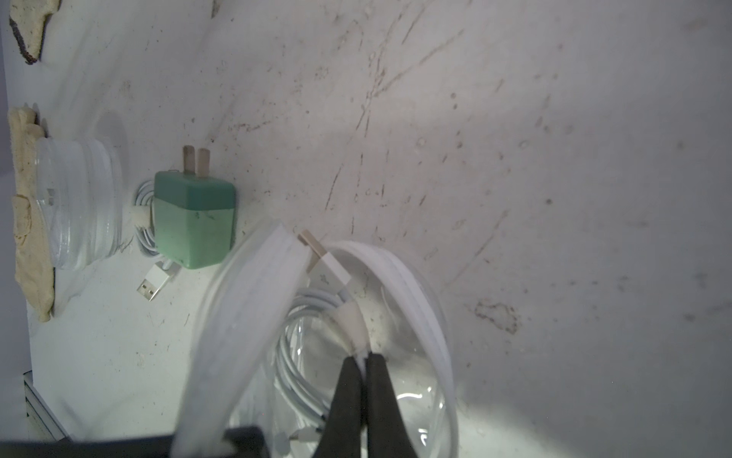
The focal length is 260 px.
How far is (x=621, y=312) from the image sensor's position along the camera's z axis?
3.02 inches

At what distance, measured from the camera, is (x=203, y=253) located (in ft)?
0.467

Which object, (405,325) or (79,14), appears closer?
(405,325)

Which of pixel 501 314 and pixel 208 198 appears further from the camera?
pixel 208 198

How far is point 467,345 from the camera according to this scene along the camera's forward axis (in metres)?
0.098

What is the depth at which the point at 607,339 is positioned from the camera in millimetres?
79

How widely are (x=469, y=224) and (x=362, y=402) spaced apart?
66 mm

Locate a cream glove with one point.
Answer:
(27, 221)

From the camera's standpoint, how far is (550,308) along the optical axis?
0.085 metres

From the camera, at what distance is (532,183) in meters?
0.085

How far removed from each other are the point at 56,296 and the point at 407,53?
1.669ft

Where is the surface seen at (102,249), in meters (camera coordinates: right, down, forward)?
(-0.230, 0.021, 0.228)

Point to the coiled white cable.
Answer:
(295, 369)

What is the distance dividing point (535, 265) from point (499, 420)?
0.183 feet

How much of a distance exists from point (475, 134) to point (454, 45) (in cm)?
3.2

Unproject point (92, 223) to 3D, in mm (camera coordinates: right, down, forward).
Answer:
(-225, 0, 215)

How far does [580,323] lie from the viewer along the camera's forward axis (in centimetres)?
8.1

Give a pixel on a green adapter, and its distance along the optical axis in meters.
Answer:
(194, 221), 0.135 meters

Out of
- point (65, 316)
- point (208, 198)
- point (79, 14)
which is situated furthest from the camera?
point (65, 316)

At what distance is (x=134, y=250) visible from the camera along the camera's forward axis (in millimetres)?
224
